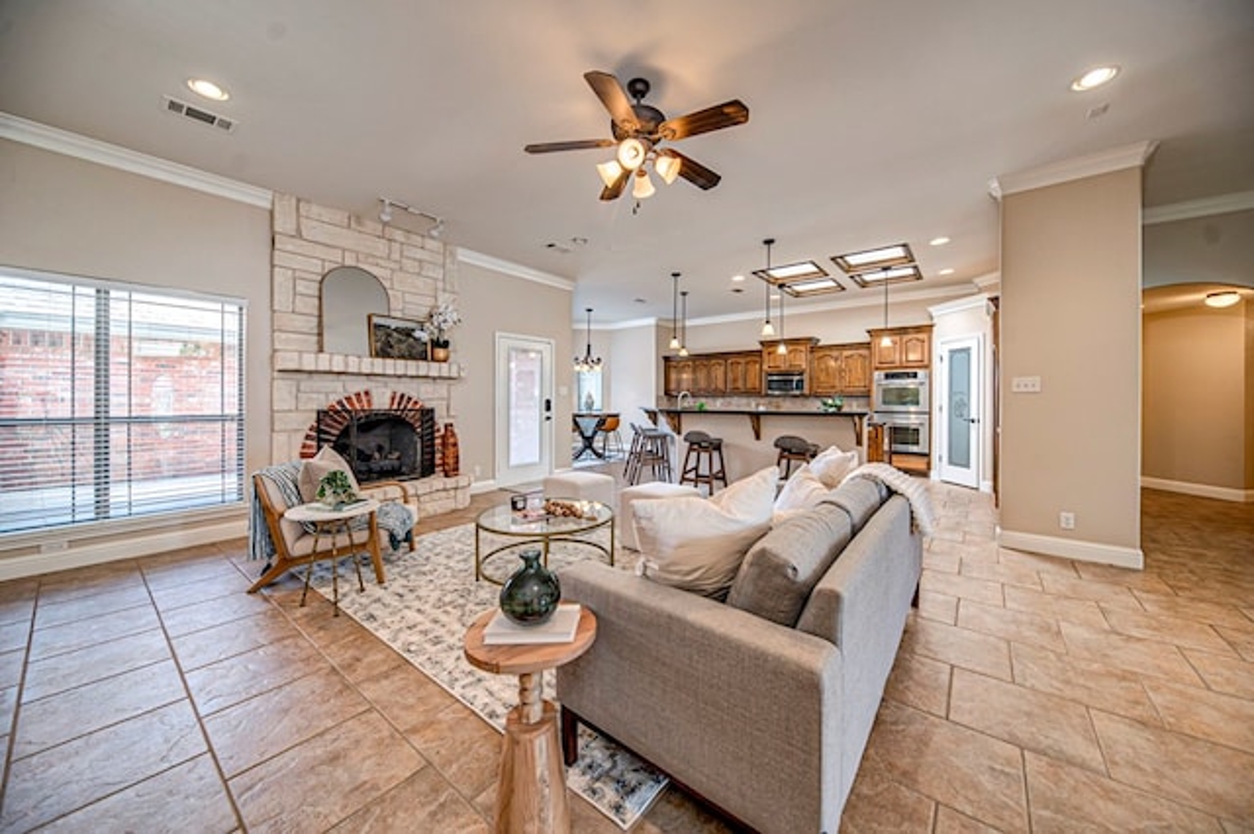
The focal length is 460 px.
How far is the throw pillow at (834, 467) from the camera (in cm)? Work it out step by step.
Opposite edges: (820, 482), (854, 450)
Actual span: about 27.8 cm
Apparent span = sqrt((854 - 820)^2 + (482 - 450)^2) = 47 px
Depth = focal length * actual span / apparent span = 460 * 27.8 / 47 = 272.1 cm
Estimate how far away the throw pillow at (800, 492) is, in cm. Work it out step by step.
Opposite edges: (773, 523), (820, 480)
Actual span: about 32.5 cm
Apparent span = sqrt((820 - 773)^2 + (523 - 480)^2) = 64 px
Depth = focal length * actual span / apparent span = 460 * 32.5 / 64 = 233.6 cm
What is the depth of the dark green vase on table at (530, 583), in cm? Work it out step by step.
Opposite edges: (531, 548), (531, 625)
Actual span: about 20.7 cm
Apparent span = 625 - 548 = 77 px
Depth = focal length * actual span / apparent span = 460 * 20.7 / 77 = 123.7 cm
